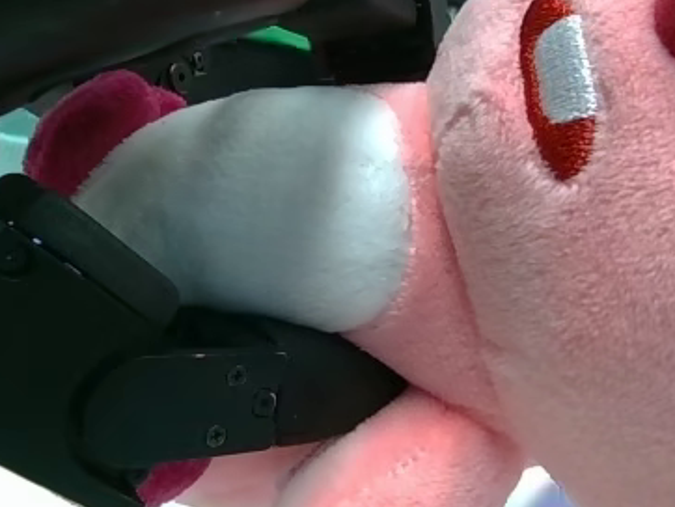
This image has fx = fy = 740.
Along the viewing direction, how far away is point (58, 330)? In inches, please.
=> 3.3 inches
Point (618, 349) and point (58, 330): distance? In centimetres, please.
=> 6.2 centimetres
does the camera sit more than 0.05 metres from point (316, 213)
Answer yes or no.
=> yes
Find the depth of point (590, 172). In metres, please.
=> 0.081 metres
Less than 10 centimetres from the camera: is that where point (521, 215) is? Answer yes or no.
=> yes
